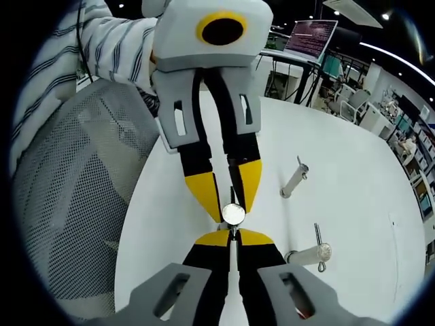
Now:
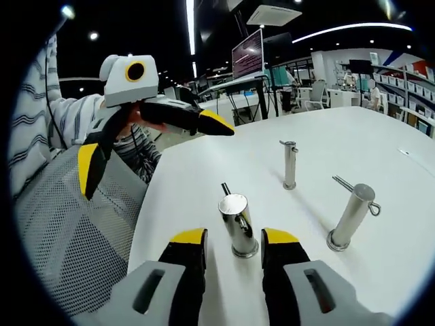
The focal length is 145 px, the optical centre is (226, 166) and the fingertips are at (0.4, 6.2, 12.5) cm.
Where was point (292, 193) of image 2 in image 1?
[283, 201]
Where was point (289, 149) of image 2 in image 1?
[299, 173]
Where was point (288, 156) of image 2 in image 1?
[296, 177]
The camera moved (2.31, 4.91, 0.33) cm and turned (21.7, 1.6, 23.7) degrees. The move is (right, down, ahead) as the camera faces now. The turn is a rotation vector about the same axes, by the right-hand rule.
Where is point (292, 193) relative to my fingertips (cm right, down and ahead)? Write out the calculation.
Match in image 1: (283, 201)
Lens distortion: small
With the camera's turn undone = (283, 201) rotated by (-21.7, -1.6, -23.7) degrees = (309, 234)
Parallax in y = 234 − 193 = 41 px
Pixels from centre = 234 − 166 = 68 px
Depth = (focal length × move down − pixels from centre × move ahead) ÷ parallax = (145 × 4.91 − 68 × 0.33) ÷ 41 = (711.95 − 22.44) ÷ 41 = 689.51 ÷ 41 = 16.8 cm
Right of the camera ≈ 8.3 cm
Down from the camera ≈ 3.5 cm
Offset = (right, down, depth) − fingertips = (8.3, 3.5, 16.8) − (0.4, 6.2, 12.5) = (7.9, -2.7, 4.3) cm
Would closing now pinch that exact spot? no
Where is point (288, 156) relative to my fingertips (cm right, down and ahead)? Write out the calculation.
Match in image 1: (296, 177)
Lens distortion: small
With the camera's turn undone = (296, 177) rotated by (-21.7, -1.6, -23.7) degrees = (306, 203)
Parallax in y = 203 − 156 = 47 px
Pixels from centre = 203 − 166 = 37 px
Depth = (focal length × move down − pixels from centre × move ahead) ÷ parallax = (145 × 4.91 − 37 × 0.33) ÷ 47 = (711.95 − 12.21) ÷ 47 = 699.74 ÷ 47 = 14.9 cm
Right of the camera ≈ 6.8 cm
Down from the camera ≈ -1.1 cm
Offset = (right, down, depth) − fingertips = (6.8, -1.1, 14.9) − (0.4, 6.2, 12.5) = (6.4, -7.3, 2.4) cm
Would closing now pinch that exact spot? no
